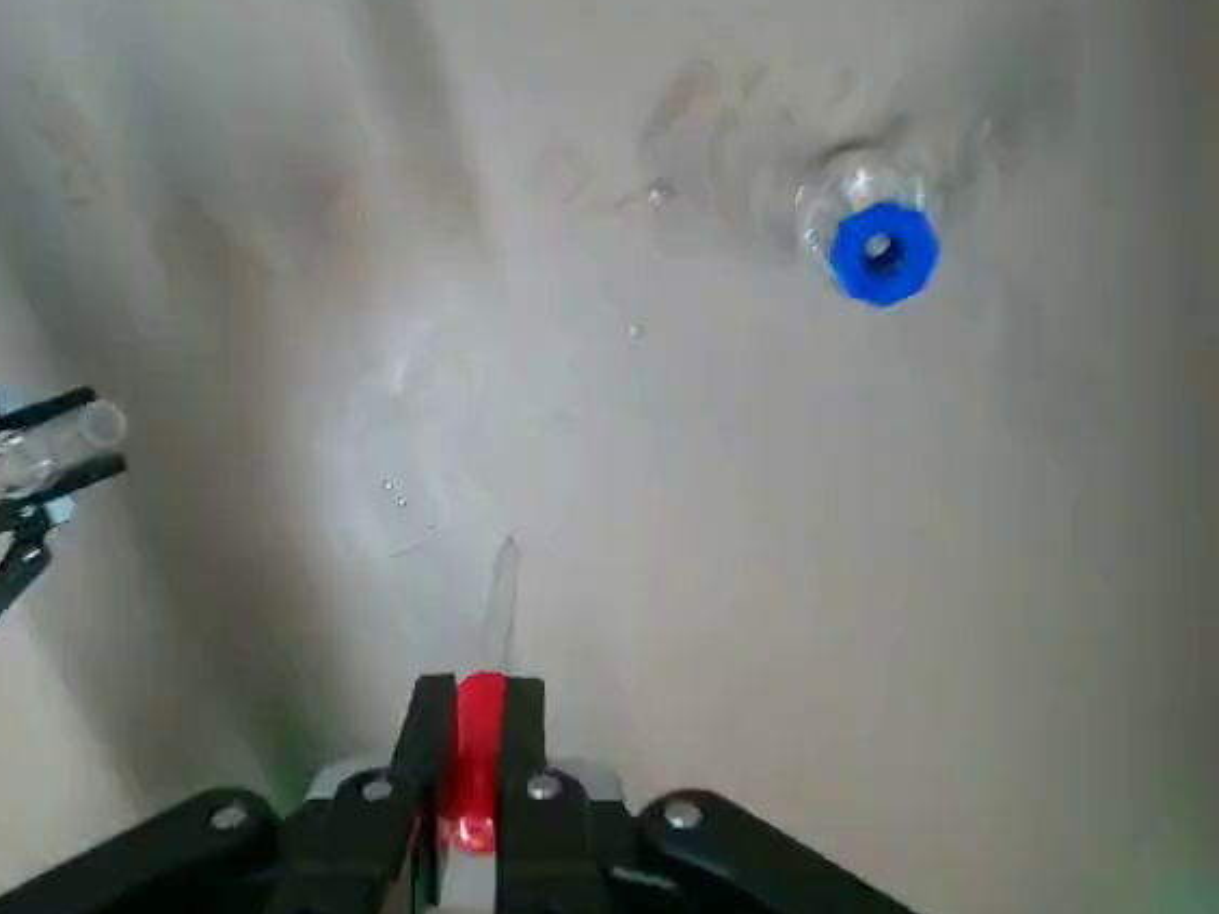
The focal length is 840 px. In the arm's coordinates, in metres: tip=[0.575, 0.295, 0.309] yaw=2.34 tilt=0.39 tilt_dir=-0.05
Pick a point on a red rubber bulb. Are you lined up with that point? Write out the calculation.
Red rubber bulb: pixel (478, 755)
Spot straight below the gripper: (687, 316)
Gap right in the picture ≈ 0.005 m (as if seen from straight overhead; perspective puts the point's pixel left of the landing spot)
Gap up in the picture ≈ 0.005 m (as if seen from straight overhead; perspective puts the point's pixel below the landing spot)
Picture right, in the arm's axes = (cos(yaw), sin(yaw)) = (cos(2.34), sin(2.34)) = (-0.696, 0.718)
Picture up, in the arm's axes = (-sin(yaw), cos(yaw)) = (-0.718, -0.696)
Move = gap right × picture right + gap up × picture up = 0.005 × (-0.696, 0.718) + 0.005 × (-0.718, -0.696) = (-0.007, 0.000) m
Goal = tip + move = (0.575, 0.295) + (-0.007, 0.000) = (0.568, 0.295) m
Distance to move = √((-0.007)² + 0.000²) = 0.007 m
Lined up (within 0.02 m)? 0.007 < 0.02, so yes
